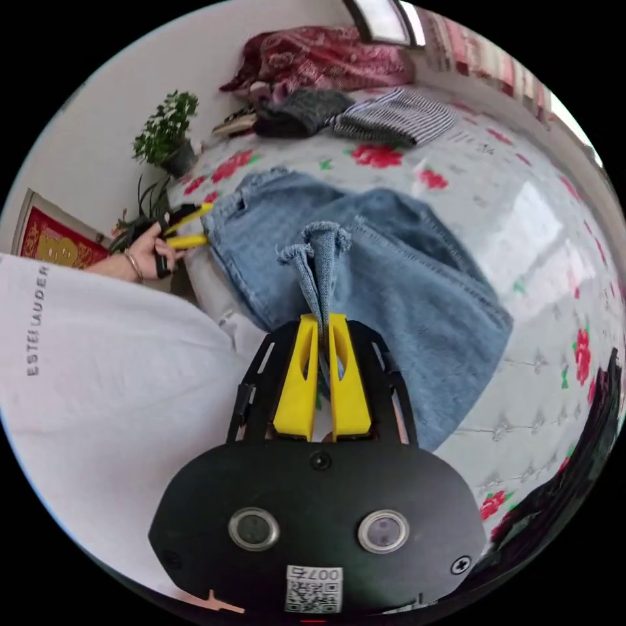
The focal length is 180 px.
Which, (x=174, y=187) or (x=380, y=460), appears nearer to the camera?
(x=380, y=460)

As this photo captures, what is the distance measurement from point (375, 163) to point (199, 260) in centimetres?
50.9

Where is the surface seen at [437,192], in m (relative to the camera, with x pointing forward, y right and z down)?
(0.286, 0.269, -0.280)

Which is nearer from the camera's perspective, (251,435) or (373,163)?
(251,435)

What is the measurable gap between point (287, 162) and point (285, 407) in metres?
0.62

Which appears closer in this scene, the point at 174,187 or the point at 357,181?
the point at 357,181

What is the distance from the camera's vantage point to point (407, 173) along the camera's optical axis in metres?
0.32

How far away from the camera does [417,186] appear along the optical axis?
0.30 meters

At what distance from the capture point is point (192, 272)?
40.1 cm

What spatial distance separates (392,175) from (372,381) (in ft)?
1.54

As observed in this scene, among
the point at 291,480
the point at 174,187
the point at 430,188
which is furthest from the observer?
the point at 174,187

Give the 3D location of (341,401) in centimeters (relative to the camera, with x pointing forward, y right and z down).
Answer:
(6.8, 1.1, 3.2)

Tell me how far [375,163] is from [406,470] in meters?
0.55

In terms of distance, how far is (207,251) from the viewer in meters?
0.40

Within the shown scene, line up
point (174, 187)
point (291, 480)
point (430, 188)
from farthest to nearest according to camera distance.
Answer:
1. point (174, 187)
2. point (430, 188)
3. point (291, 480)

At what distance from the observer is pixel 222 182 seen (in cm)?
48.7

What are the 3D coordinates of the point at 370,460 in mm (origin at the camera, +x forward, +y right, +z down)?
(43, 16, 41)

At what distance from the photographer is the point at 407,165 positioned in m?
0.32

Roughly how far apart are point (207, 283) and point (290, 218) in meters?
0.23

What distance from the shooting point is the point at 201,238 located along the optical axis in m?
0.35

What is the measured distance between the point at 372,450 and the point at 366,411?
0.063 ft

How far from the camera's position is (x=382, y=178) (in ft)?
1.08

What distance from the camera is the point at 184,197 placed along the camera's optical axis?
554mm
